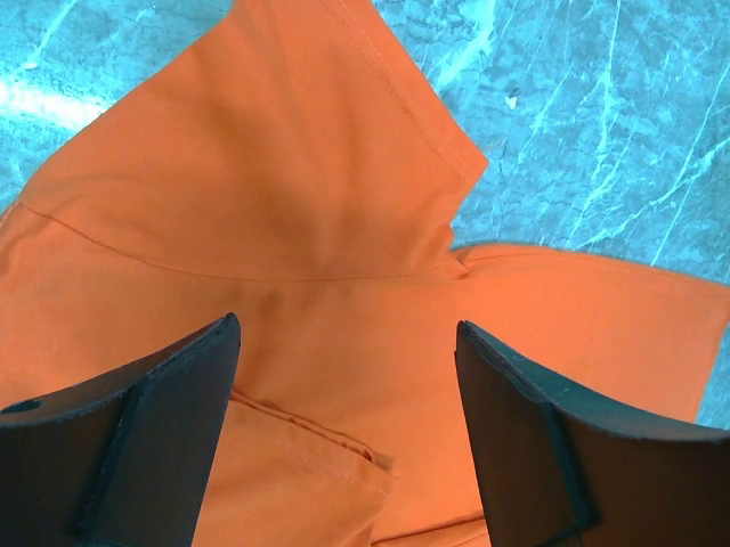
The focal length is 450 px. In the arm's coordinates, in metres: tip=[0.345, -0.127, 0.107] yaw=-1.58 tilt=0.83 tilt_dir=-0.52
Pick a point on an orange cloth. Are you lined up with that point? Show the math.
Orange cloth: pixel (280, 182)
Going straight down, the gripper lands at: (267, 280)
Error right in the image ~ 0.008 m
Error up in the image ~ 0.050 m
Image right, in the arm's axes = (cos(yaw), sin(yaw)) = (cos(-1.58), sin(-1.58)) = (-0.009, -1.000)
Image up, in the arm's axes = (-sin(yaw), cos(yaw)) = (1.000, -0.009)
Move = error right * image right + error up * image up = 0.008 * (-0.009, -1.000) + 0.050 * (1.000, -0.009) = (0.050, -0.008) m
Goal = tip + move = (0.345, -0.127) + (0.050, -0.008) = (0.395, -0.135) m
Length of the move = sqrt(0.050**2 + (-0.008)**2) = 0.051 m
Lined up (within 0.02 m)? 0.051 >= 0.02, so no
